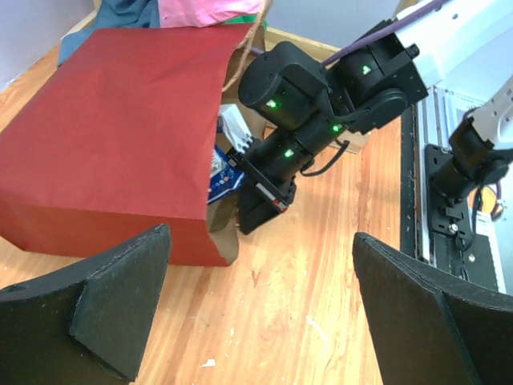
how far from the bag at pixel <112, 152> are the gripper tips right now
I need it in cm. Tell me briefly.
From the fingertips, the distance to the bag at pixel <112, 152> comes to 21.2 cm.

